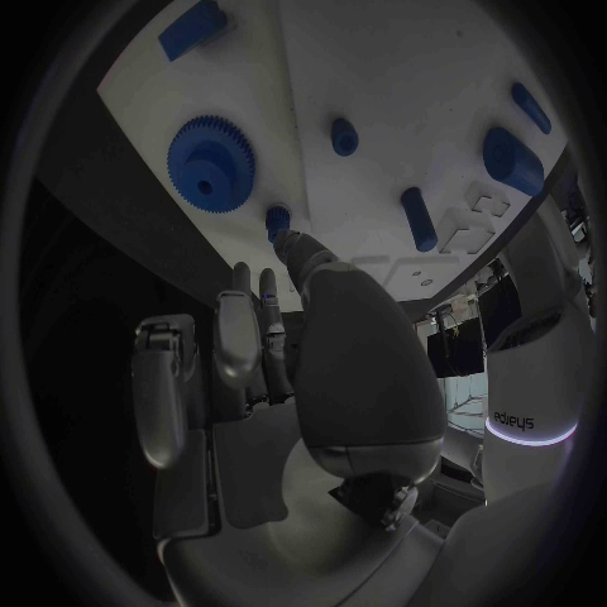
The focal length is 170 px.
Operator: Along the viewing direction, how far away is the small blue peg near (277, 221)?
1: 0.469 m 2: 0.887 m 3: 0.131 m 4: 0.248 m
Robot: 3: 0.131 m
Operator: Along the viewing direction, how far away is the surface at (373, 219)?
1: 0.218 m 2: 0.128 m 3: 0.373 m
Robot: 2: 0.128 m
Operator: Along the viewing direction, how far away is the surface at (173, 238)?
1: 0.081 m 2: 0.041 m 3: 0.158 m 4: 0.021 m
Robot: 3: 0.158 m
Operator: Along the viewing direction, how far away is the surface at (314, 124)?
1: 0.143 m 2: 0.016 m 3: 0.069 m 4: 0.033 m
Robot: 3: 0.069 m
